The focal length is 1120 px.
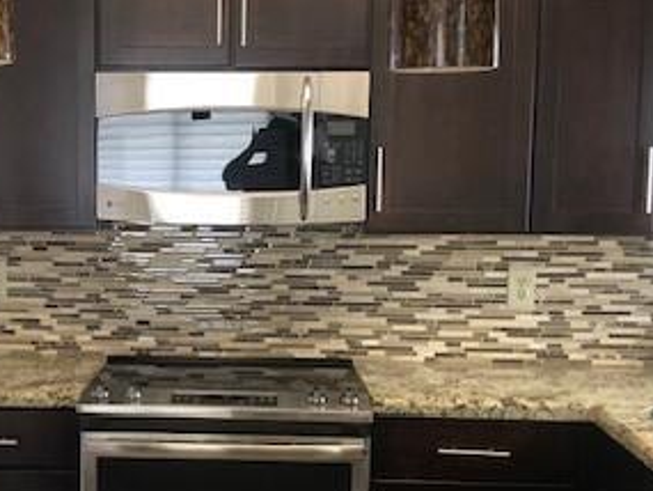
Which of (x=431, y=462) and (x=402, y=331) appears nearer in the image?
(x=431, y=462)

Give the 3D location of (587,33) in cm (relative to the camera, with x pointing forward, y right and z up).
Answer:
(313, 68, 56)

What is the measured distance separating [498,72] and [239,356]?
1106 mm

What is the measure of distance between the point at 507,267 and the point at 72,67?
140cm

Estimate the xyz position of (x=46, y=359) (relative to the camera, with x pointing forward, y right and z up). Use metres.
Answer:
(3.32, -0.84, -0.34)

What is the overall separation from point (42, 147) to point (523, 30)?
1.33 metres

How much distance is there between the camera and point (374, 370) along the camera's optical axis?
3301 millimetres

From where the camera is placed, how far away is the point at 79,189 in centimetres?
306

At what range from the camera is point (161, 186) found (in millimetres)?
3012

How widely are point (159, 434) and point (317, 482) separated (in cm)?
43

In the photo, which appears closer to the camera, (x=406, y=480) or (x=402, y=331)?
(x=406, y=480)

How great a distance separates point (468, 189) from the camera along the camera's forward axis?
3133mm

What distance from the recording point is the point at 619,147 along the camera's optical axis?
10.3ft

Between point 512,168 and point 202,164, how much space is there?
83 cm

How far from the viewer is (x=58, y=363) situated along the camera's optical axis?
3.26m

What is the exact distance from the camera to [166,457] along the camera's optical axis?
2835 millimetres

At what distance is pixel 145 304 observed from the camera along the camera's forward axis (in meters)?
3.38

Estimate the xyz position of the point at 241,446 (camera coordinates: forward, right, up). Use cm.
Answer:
(284, -22, -51)

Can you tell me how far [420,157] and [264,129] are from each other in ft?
1.42

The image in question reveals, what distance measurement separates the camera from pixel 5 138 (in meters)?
3.04

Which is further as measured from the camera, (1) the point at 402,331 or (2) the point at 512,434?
(1) the point at 402,331
